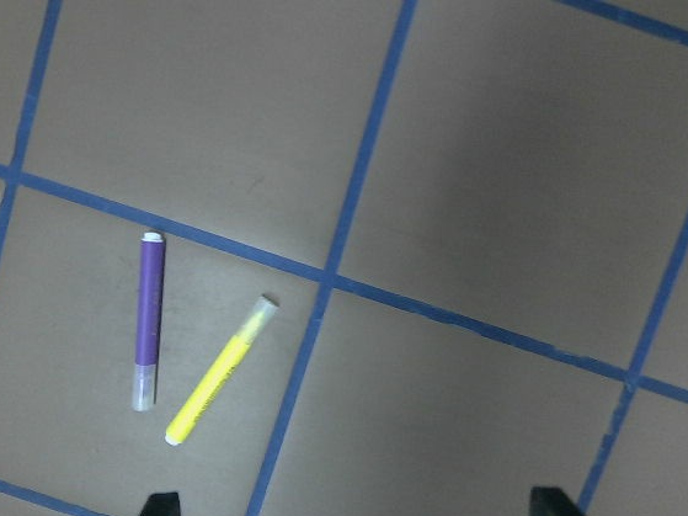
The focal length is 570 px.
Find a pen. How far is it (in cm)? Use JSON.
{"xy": [239, 344], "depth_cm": 44.5}
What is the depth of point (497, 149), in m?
0.427
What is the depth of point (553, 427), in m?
0.449
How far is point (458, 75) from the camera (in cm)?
42.1
